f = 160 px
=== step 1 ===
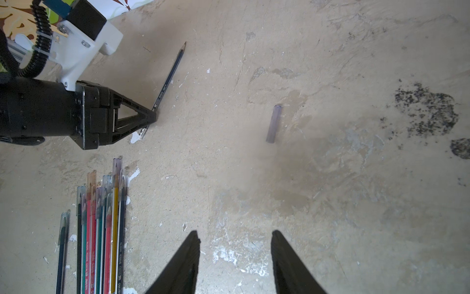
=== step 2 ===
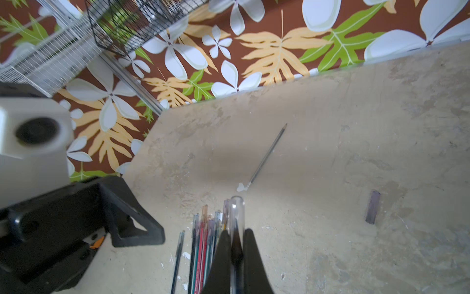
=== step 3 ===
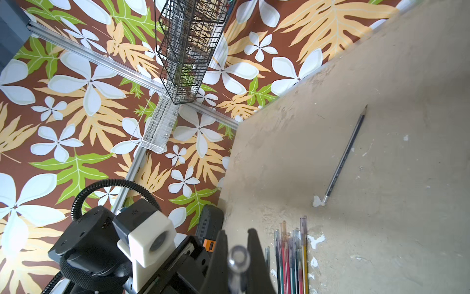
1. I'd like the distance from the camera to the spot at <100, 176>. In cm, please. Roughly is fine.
68
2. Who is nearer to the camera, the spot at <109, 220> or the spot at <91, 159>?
spot at <109, 220>
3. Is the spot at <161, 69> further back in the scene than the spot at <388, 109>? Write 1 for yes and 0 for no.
1
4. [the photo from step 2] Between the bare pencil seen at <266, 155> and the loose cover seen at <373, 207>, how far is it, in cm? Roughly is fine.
21
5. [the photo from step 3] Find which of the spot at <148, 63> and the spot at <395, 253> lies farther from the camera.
spot at <148, 63>
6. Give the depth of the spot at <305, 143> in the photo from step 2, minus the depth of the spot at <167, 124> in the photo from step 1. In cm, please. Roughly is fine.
9
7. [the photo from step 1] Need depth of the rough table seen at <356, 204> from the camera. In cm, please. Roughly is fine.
17
